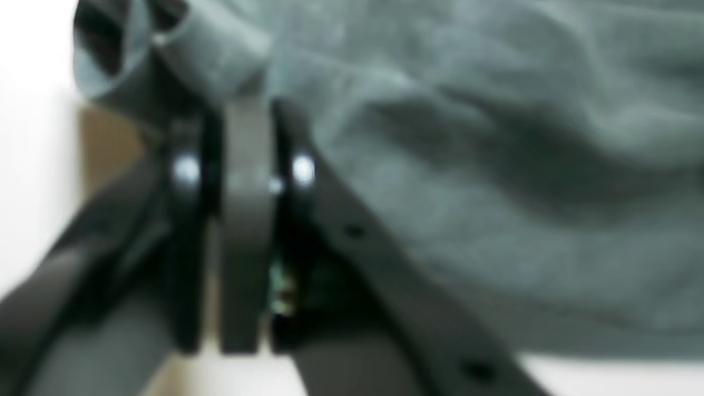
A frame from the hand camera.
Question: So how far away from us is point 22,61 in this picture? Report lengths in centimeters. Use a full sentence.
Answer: Point 22,61 appears at a camera distance of 16.0 cm.

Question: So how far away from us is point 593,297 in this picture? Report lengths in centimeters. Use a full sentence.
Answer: Point 593,297 appears at a camera distance of 18.6 cm.

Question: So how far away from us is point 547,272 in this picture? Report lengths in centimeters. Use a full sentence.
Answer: Point 547,272 appears at a camera distance of 18.3 cm.

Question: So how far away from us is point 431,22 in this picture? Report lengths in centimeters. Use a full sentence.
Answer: Point 431,22 appears at a camera distance of 16.9 cm.

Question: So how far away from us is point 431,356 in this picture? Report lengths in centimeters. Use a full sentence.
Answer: Point 431,356 appears at a camera distance of 6.8 cm.

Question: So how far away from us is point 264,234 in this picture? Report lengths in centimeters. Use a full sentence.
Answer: Point 264,234 appears at a camera distance of 9.7 cm.

